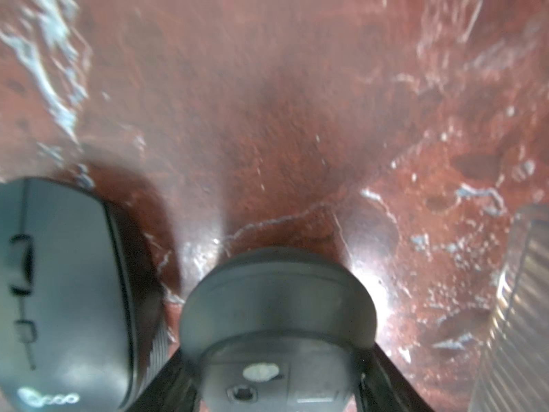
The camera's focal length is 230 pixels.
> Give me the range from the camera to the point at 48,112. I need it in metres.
0.078 m
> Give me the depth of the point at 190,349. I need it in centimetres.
7.2 cm
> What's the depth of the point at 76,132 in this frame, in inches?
3.1 in
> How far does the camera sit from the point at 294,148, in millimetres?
79 mm
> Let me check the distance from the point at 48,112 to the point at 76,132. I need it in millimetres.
10 mm
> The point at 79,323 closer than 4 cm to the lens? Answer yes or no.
no
